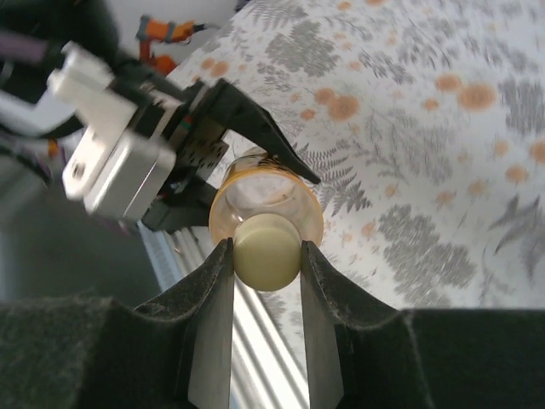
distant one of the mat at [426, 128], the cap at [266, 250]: mat
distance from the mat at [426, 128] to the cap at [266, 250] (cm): 38.3
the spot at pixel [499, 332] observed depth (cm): 3.2
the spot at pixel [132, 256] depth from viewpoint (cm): 56.7
